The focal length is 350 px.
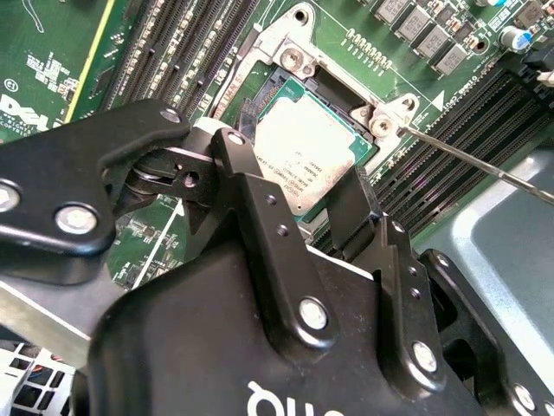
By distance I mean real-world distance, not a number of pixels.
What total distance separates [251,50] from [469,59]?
8.6 centimetres

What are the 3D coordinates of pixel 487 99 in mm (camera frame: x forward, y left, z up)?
(141, -88, 45)

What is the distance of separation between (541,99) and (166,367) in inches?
6.35

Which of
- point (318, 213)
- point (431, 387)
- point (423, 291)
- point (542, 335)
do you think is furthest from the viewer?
point (318, 213)

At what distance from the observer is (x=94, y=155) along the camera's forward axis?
0.077m

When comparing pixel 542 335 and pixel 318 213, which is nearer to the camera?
pixel 542 335

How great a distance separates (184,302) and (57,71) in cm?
12.5

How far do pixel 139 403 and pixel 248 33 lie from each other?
4.84 inches

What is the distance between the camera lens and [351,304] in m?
0.084

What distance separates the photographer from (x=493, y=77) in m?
0.136

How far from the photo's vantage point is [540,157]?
156 millimetres

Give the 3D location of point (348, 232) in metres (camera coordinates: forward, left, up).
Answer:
(0.135, -0.029, -0.010)

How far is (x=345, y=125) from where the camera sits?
0.141 meters

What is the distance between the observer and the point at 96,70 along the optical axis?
4.39 inches

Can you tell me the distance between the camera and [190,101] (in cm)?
14.2

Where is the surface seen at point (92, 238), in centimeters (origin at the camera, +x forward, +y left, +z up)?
(6.1, 3.3, -0.6)

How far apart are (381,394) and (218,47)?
12.4cm

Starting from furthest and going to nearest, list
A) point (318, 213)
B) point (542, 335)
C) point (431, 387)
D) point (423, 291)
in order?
point (318, 213) → point (542, 335) → point (423, 291) → point (431, 387)

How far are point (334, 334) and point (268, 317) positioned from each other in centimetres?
1.3

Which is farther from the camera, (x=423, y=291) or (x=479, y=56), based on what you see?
(x=479, y=56)

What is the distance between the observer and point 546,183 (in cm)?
15.1

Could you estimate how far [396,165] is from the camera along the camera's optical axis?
6.32 inches

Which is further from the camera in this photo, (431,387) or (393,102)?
(393,102)
